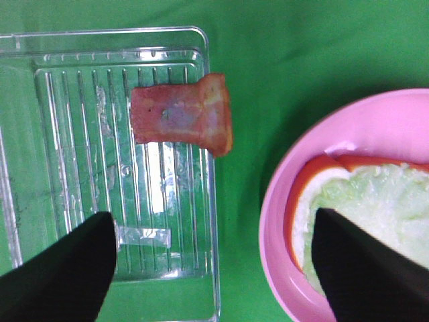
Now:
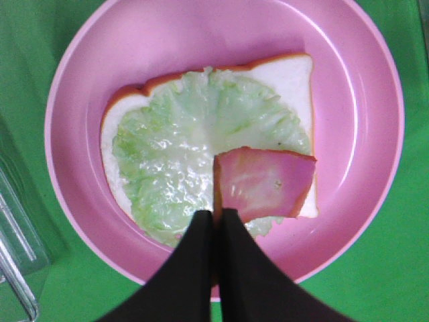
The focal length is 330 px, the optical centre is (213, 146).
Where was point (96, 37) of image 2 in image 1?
[333, 121]
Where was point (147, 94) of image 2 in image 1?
[350, 170]
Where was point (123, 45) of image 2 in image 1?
[340, 128]
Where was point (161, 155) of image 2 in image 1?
hidden
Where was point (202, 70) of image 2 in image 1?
[399, 164]
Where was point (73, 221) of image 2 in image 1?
[263, 250]
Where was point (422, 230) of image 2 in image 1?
out of view
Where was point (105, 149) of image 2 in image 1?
[301, 202]
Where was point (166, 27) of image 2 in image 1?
[375, 123]
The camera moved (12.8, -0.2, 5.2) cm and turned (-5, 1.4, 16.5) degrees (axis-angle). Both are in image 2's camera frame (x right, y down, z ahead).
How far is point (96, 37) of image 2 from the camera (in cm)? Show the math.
Match in image 1: (333, 121)
Lens distortion: small
Corrected for the turn = (333, 121) rotated by (5, -1.4, -16.5) degrees = (310, 60)
Parallax in x = 310 − 96 = 214 px
Pixels from centre = 310 − 213 = 97 px
Depth = (focal length × move right − pixels from centre × move ahead) / parallax = (330 × 12.8 − 97 × 5.2) / 214 = (4224 − 504.4) / 214 = 3719.6 / 214 = 17.4 cm
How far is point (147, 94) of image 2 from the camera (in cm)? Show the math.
Match in image 1: (350, 170)
Lens distortion: small
Corrected for the turn = (350, 170) rotated by (5, -1.4, -16.5) degrees = (338, 103)
Parallax in x = 338 − 147 = 191 px
Pixels from centre = 338 − 213 = 125 px
Depth = (focal length × move right − pixels from centre × move ahead) / parallax = (330 × 12.8 − 125 × 5.2) / 191 = (4224 − 650) / 191 = 3574 / 191 = 18.7 cm
